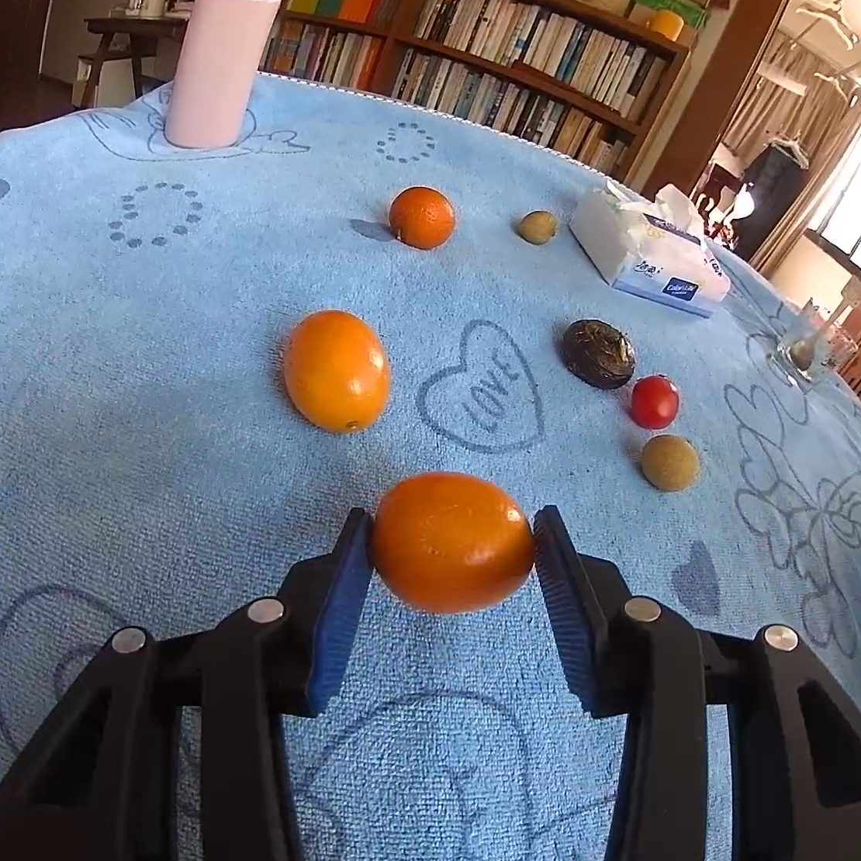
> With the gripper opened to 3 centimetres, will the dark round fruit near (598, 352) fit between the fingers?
No.
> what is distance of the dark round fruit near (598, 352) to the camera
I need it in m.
The camera is 0.232 metres from the dark round fruit near (598, 352).
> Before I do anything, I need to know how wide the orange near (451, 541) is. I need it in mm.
That'd be about 39 millimetres.
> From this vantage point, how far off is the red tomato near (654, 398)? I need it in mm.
That's 224 millimetres.
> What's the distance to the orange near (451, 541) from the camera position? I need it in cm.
That's 10.4 centimetres.
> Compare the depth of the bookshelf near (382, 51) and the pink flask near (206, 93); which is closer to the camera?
The pink flask is closest.
